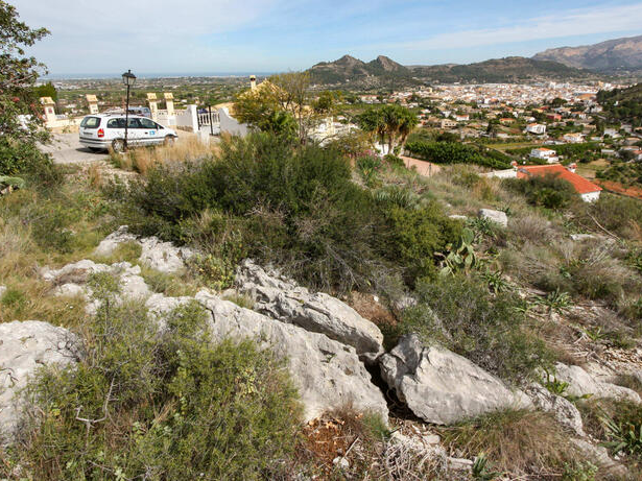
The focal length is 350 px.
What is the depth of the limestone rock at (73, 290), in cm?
322.9
